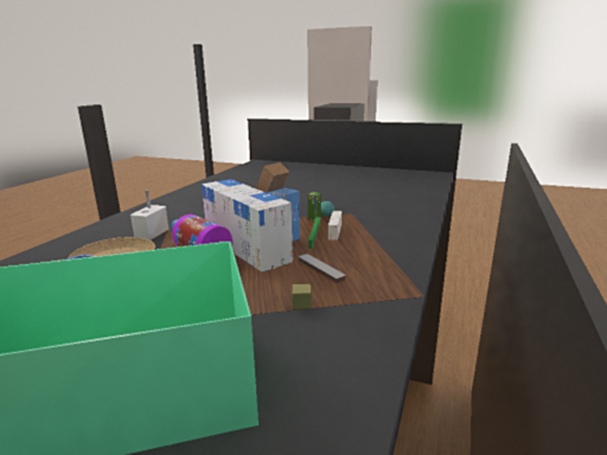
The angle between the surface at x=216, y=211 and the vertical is 0°.
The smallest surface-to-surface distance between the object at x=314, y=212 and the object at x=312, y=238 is 1.8 cm.
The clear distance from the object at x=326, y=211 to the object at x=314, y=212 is 0.8 cm.
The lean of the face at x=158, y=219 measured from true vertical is 0°.
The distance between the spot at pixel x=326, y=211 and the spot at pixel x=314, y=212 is 3.4 cm.
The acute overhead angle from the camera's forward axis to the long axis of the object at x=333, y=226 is 10°.
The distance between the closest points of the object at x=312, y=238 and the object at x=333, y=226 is 2.7 cm.
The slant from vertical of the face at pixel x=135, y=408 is 0°.
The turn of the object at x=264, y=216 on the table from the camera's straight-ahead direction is 37°.
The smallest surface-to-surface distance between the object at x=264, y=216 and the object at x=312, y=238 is 6.1 cm.
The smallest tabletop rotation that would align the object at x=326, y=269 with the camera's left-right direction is 54°.
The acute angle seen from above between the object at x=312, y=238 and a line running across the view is 82°.
